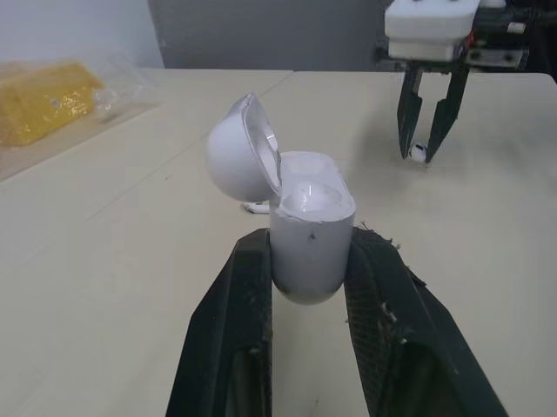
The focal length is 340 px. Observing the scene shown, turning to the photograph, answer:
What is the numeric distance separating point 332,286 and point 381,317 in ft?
0.075

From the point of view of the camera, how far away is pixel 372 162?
1.057ft

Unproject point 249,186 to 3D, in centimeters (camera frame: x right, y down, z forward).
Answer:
(-0.7, -0.5, 7.8)

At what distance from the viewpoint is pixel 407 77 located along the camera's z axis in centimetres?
26.9

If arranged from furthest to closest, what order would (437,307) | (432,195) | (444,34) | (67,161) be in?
1. (67,161)
2. (432,195)
3. (444,34)
4. (437,307)

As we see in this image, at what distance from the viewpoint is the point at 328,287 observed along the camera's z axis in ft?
0.279

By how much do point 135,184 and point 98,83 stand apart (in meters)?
0.296

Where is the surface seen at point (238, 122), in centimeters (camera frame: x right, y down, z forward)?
(-0.9, -1.9, 7.5)

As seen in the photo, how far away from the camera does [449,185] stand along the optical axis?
0.921 feet

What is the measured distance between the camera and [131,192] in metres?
0.316

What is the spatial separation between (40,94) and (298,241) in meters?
0.523

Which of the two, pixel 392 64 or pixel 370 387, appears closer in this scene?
pixel 370 387

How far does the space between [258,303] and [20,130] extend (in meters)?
0.509

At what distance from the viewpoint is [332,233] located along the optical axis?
0.077m

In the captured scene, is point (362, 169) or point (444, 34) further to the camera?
point (362, 169)

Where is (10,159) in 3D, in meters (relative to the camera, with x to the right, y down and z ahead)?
(-0.321, -0.061, 0.400)

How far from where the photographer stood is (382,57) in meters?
0.231

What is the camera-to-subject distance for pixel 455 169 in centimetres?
30.1

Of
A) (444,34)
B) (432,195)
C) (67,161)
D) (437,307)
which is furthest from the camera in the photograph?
(67,161)

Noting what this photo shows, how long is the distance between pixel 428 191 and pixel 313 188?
223 millimetres

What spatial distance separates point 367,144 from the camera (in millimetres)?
353

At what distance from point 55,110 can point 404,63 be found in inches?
18.23

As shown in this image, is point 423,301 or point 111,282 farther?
point 111,282
